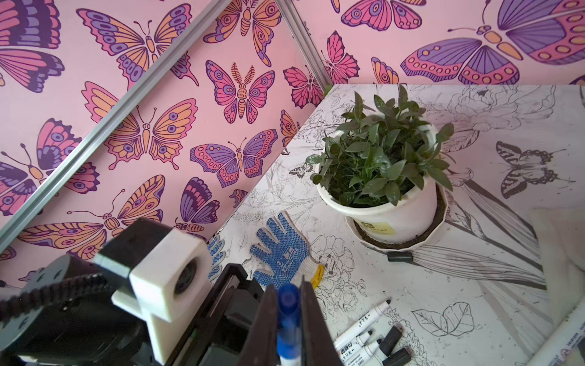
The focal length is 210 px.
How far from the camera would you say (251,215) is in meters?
0.61

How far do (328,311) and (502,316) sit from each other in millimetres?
220

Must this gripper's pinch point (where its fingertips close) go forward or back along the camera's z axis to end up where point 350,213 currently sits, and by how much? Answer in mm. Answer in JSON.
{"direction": "forward", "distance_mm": 164}

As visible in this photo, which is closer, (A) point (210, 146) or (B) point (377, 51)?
(B) point (377, 51)

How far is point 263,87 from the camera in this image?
670 mm

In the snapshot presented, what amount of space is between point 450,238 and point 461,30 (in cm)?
35.2

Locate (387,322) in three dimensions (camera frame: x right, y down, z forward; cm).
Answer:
(14.4, 19.4, 29.5)

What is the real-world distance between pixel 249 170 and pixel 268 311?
26.74 inches

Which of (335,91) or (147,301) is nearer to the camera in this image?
(147,301)

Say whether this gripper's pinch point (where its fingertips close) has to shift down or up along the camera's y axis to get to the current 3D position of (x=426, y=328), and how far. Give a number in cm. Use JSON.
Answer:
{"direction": "down", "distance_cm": 13.2}

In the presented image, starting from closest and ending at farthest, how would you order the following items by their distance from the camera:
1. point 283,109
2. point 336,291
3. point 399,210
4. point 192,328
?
point 192,328 → point 399,210 → point 336,291 → point 283,109

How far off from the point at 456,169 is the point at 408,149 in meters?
0.21

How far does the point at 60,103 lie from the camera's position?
1.498 ft

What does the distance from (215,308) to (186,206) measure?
58.1 cm

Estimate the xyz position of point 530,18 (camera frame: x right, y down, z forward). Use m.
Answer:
(0.364, -0.222, 0.306)

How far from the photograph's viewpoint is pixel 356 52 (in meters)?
0.58

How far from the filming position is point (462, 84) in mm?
423

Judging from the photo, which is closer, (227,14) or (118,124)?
(118,124)

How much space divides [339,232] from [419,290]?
153 mm

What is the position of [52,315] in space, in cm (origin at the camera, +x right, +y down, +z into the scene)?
(-14.6, 8.0, 12.8)

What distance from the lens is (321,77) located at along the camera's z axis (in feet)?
2.44

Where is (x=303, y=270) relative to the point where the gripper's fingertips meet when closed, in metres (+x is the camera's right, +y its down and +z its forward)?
(0.034, 0.120, 0.312)

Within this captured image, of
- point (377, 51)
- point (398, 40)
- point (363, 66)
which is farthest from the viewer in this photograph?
point (363, 66)

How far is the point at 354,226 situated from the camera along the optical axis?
0.40 m

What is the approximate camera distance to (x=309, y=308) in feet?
0.25

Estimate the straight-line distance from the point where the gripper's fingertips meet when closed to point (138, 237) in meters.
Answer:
0.08

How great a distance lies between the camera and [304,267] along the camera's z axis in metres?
0.41
